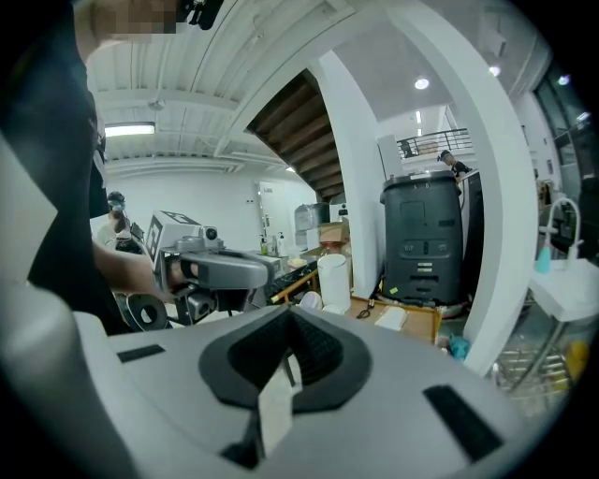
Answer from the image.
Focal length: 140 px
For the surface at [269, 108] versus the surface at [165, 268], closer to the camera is the surface at [165, 268].
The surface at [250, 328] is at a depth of 7.5 cm.
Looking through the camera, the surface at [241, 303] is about 17.1 cm away.
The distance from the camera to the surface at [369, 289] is 106.9 cm.
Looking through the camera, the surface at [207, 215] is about 271.3 cm away.
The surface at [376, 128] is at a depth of 189.6 cm.
